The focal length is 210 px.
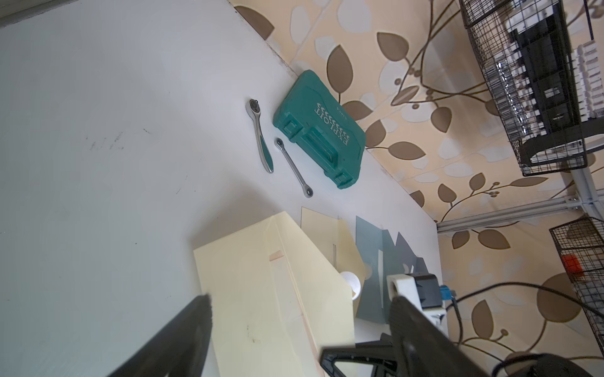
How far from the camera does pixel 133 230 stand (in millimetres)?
262

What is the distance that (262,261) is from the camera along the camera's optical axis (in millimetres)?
250

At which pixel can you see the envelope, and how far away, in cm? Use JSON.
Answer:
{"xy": [261, 293], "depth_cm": 24.5}

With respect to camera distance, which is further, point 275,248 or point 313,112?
point 313,112

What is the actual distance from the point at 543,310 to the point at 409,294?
693 mm

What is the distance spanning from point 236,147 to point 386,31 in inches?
16.57

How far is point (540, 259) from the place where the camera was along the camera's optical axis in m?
0.652

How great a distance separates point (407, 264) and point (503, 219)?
448 mm

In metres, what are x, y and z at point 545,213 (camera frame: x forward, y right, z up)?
(0.693, 0.804, -0.079)

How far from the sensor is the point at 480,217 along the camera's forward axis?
81.0cm

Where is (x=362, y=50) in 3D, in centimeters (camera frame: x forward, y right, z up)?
(52.0, 15.2, 31.9)

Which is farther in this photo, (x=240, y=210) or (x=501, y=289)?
(x=501, y=289)

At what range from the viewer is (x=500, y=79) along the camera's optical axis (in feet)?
1.182

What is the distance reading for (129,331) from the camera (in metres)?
0.232

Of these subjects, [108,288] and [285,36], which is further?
[285,36]

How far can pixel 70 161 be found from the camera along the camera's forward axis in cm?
24.7

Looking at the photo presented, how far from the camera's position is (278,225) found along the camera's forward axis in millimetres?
256

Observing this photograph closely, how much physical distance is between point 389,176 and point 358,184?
207 millimetres
